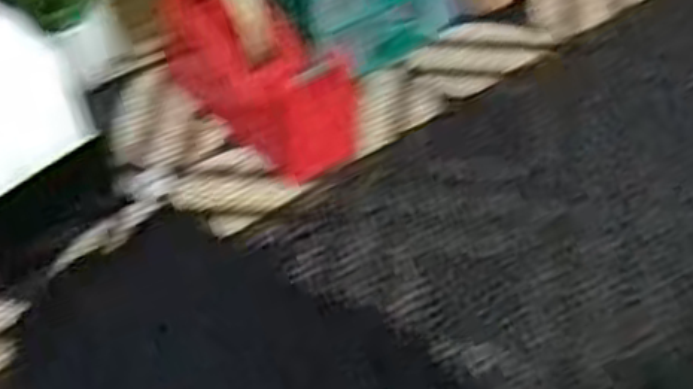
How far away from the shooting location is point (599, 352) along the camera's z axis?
0.62 m

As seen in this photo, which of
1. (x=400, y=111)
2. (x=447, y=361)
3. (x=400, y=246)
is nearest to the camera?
(x=447, y=361)

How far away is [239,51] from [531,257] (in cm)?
23.0

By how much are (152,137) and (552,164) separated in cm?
27.0

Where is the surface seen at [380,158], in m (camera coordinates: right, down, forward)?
(0.023, -0.024, 0.755)

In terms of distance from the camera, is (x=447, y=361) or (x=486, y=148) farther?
(x=486, y=148)

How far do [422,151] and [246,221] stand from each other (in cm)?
13.2

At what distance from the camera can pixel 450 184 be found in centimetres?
73.3

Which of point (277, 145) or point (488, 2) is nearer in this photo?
point (277, 145)

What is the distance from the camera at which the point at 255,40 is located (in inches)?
29.43

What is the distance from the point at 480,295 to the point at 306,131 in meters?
0.17

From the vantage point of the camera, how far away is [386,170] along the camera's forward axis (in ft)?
2.45

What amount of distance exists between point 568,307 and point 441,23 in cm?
26.2

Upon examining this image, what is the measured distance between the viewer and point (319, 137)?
744 millimetres

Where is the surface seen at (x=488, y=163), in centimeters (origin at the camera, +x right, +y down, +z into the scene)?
(9.3, -2.1, 74.0)

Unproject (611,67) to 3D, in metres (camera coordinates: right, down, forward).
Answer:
(0.186, -0.089, 0.797)

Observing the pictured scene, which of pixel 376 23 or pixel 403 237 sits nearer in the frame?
pixel 403 237

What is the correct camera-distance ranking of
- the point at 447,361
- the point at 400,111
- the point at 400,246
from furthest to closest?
1. the point at 400,111
2. the point at 400,246
3. the point at 447,361

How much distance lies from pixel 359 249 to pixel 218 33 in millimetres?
172

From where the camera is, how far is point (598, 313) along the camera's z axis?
0.65 metres

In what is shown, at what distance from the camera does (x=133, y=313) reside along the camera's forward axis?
0.63 m

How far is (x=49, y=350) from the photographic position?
2.041ft

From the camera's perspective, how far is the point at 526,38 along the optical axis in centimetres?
81.5
